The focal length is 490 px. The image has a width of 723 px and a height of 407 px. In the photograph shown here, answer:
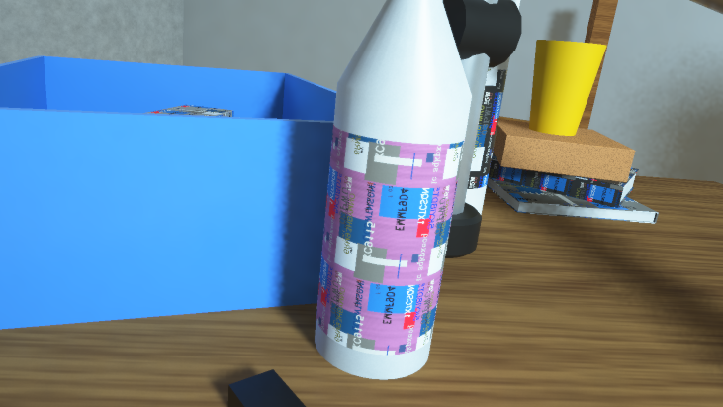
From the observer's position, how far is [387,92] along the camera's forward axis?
217 millimetres

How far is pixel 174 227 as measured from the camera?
27.7 centimetres

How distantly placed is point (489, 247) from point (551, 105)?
0.877 feet

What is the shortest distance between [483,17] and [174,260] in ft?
0.91

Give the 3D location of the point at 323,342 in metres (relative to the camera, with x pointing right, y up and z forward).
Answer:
(-0.021, -0.075, 0.270)

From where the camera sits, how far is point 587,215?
1.909 feet

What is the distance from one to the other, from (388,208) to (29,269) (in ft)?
0.64

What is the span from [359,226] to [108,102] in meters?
0.49

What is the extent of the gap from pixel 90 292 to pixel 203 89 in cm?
41.0

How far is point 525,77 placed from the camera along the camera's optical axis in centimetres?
265.3

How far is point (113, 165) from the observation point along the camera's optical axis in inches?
10.03

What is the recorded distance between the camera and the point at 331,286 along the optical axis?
0.846 feet

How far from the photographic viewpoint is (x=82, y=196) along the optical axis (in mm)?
254

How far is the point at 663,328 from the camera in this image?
35.1 cm

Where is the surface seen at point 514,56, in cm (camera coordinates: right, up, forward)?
(81.2, 77.8, 265.6)

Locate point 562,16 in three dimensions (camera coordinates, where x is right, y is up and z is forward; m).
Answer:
(1.001, 0.935, 2.506)

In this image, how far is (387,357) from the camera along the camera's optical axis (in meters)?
0.26
